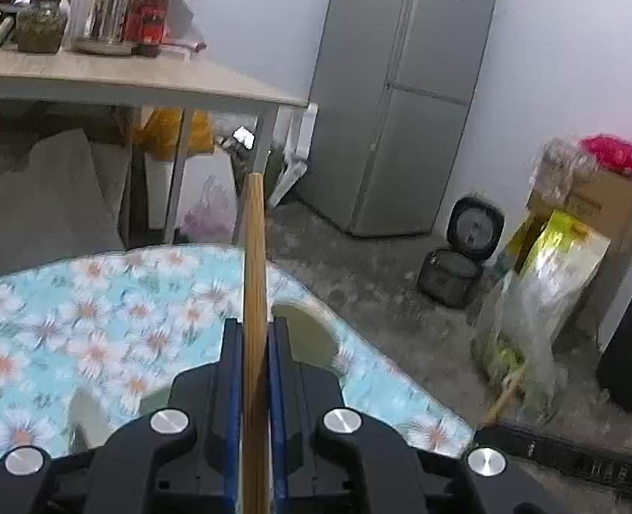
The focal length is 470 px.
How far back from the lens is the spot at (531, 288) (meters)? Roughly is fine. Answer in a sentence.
It's about 1.5 m away.
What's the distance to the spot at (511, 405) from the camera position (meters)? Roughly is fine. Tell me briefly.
Approximately 1.3 m.
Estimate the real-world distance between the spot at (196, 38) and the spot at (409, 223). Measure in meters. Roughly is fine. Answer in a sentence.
That's roughly 1.4 m.
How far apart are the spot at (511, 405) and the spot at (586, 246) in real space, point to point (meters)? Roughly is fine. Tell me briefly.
Roughly 0.7 m.
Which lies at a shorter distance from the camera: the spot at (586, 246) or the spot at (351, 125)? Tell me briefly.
the spot at (586, 246)
